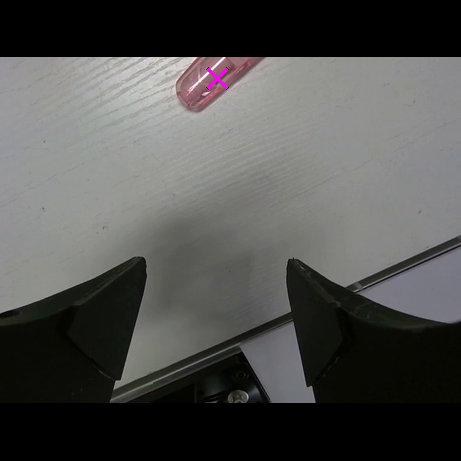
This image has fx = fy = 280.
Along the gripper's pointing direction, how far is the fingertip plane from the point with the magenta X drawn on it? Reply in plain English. I'd say 10.0 cm.
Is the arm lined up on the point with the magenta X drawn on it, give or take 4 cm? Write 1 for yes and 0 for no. 0
